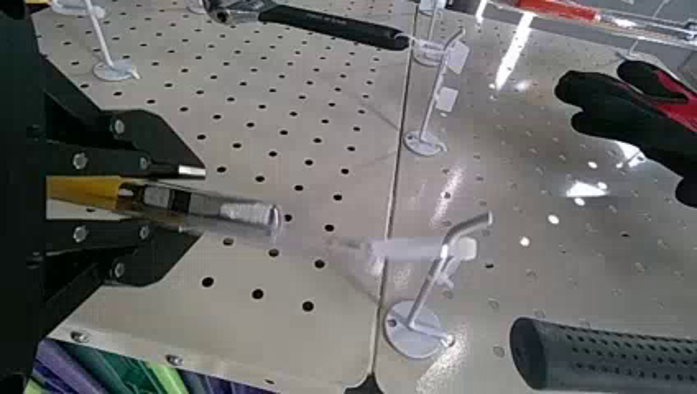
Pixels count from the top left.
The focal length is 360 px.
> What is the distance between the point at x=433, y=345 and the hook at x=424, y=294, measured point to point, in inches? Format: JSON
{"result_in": 1.6}
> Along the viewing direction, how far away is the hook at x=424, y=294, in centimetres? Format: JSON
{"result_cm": 17.0}
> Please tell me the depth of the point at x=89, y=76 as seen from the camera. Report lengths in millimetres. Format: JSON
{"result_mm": 307}
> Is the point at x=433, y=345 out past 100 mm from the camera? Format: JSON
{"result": true}
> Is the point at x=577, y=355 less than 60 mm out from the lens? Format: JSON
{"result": false}
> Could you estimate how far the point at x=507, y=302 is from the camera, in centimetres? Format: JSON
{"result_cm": 21.9}
